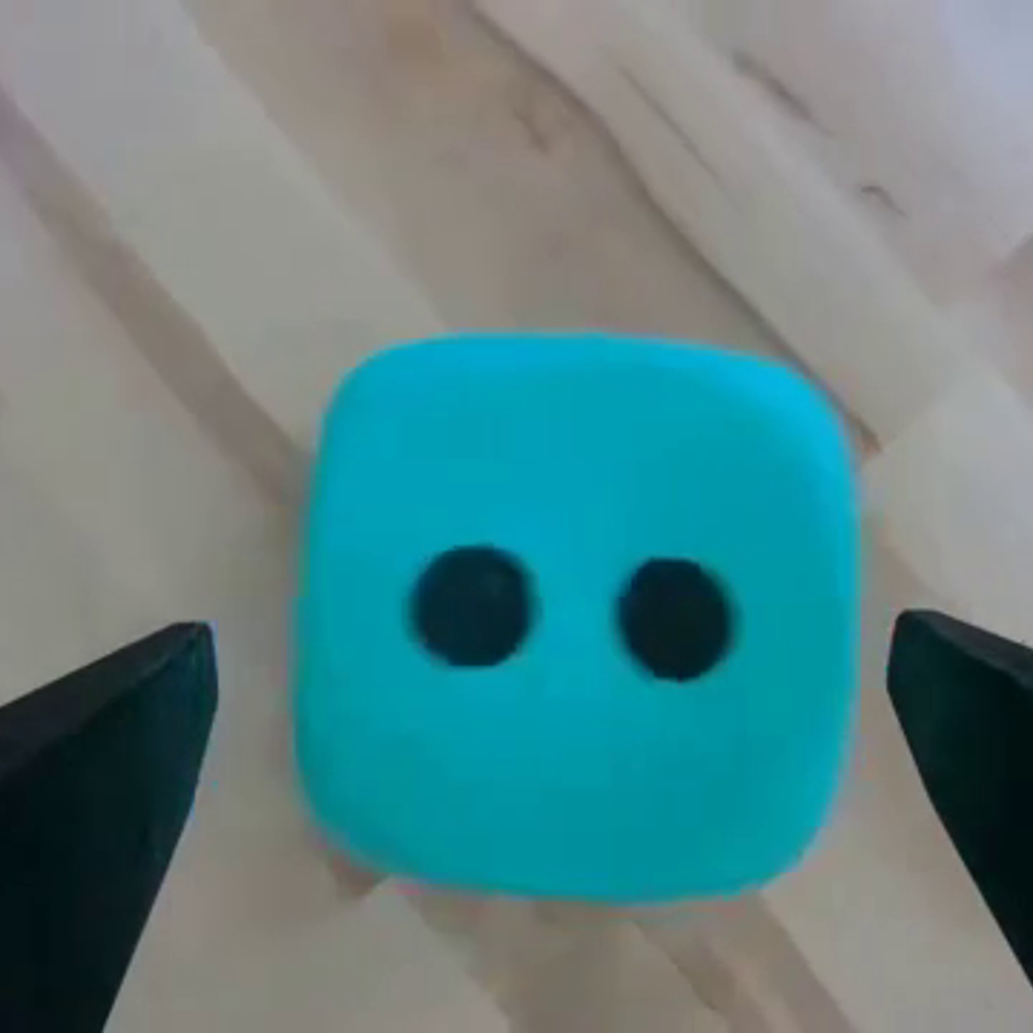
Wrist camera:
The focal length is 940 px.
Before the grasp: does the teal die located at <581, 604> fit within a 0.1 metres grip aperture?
Yes
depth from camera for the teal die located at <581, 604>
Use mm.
130
